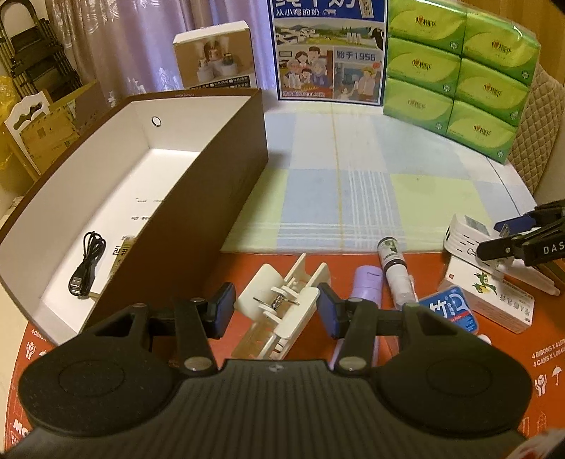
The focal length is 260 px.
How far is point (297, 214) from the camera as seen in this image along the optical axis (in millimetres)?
318

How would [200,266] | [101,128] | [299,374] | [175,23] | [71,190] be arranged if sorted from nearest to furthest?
1. [299,374]
2. [200,266]
3. [71,190]
4. [101,128]
5. [175,23]

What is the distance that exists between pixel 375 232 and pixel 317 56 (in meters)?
0.365

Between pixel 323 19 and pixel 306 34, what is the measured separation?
46 mm

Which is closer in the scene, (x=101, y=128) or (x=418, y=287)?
(x=418, y=287)

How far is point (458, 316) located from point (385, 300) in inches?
2.95

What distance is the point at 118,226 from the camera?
0.329 m

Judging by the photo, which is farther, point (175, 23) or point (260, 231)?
point (175, 23)

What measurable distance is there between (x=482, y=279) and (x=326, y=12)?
1.577ft

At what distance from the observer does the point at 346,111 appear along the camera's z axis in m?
0.475

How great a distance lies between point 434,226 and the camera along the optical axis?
0.932 feet

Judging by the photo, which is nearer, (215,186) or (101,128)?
(215,186)

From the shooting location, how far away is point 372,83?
45.0 cm

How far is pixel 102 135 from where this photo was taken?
33.1 cm

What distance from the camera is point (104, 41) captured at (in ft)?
3.379

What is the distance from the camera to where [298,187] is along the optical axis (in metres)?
0.348

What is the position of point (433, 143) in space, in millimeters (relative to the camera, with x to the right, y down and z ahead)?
(280, -143, 393)

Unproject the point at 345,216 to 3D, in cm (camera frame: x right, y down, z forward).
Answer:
(8.3, -0.9, 30.9)

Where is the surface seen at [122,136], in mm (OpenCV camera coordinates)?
(-260, -147, 371)

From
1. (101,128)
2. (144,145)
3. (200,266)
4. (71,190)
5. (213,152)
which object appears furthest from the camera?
(144,145)

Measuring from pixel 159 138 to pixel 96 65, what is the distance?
1451 millimetres

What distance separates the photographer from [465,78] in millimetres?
298

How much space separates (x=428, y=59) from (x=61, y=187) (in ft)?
1.971
